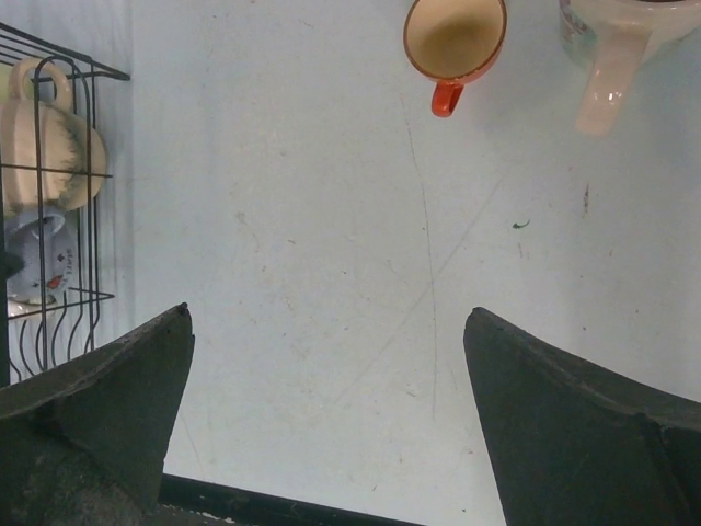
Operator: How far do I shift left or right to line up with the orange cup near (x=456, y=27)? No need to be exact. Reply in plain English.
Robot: Probably 9 centimeters right.
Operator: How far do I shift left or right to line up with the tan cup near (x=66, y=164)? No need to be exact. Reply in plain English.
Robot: Probably 23 centimeters left.
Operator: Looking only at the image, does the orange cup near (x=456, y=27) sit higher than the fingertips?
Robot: Yes.
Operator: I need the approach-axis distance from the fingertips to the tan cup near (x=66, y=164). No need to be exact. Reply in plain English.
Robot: 24 centimeters or so.
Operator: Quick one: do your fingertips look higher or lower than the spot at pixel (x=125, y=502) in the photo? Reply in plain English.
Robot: In the photo, the fingertips appear higher than the spot at pixel (x=125, y=502).
